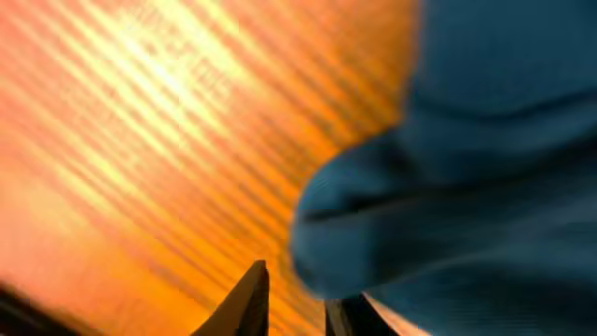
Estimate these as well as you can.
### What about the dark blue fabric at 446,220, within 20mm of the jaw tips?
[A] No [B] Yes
[A]

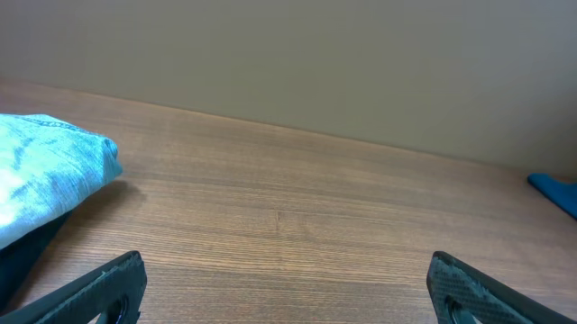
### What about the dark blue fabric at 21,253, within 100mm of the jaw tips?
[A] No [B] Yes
[A]

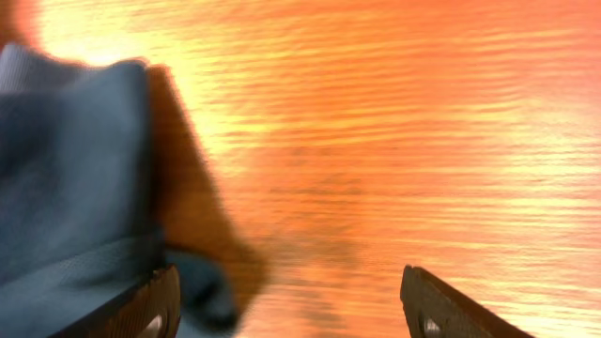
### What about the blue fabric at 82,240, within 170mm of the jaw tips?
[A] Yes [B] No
[A]

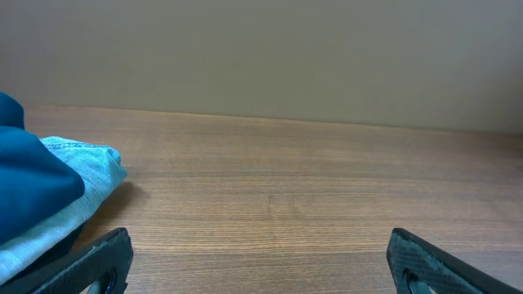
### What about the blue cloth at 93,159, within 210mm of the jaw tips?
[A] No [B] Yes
[A]

